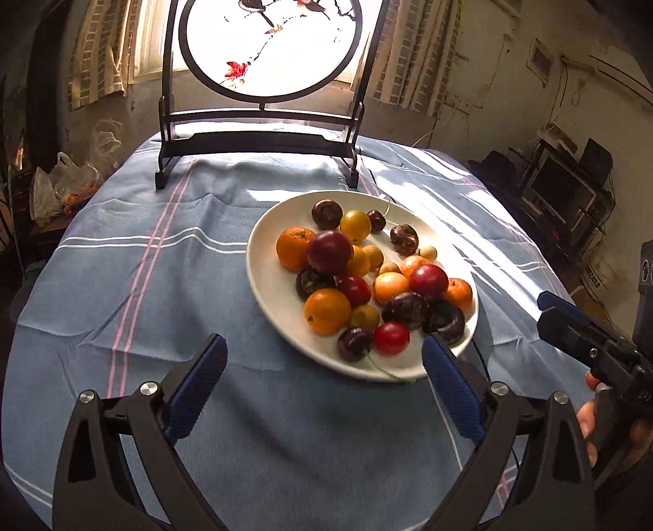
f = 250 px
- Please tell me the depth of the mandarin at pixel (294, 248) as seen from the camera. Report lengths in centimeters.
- 23.8 cm.
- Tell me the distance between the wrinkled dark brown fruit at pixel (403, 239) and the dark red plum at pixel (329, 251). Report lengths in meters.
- 0.128 m.
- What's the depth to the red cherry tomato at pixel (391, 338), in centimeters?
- 19.7 cm.
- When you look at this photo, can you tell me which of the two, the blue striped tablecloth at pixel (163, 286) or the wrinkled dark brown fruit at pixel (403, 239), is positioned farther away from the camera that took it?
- The wrinkled dark brown fruit.
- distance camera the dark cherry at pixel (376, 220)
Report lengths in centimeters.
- 31.7 cm.
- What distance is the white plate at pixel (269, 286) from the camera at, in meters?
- 0.224 m.
